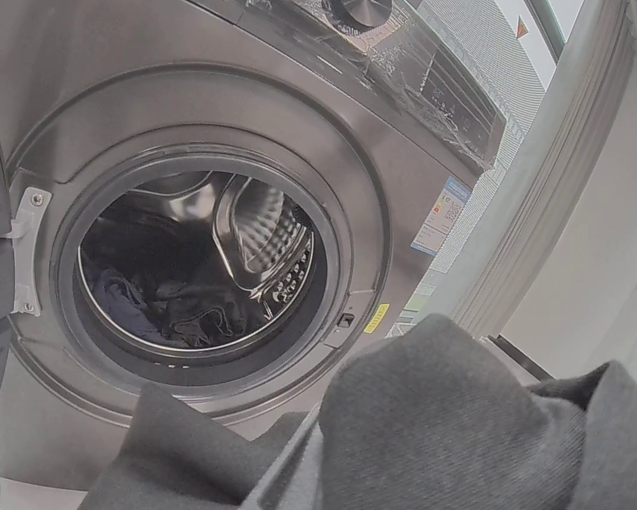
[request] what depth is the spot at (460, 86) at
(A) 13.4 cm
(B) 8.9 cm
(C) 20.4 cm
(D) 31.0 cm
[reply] (D)
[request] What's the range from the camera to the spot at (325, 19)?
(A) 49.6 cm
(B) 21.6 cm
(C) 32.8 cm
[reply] (B)
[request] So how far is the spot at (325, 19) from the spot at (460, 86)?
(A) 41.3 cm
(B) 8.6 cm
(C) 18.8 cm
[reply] (C)
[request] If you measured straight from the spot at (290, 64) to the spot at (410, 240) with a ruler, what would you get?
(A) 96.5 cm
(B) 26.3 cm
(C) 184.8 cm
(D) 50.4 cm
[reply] (B)
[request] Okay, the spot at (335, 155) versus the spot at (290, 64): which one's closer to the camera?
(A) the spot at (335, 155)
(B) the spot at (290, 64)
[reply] (B)
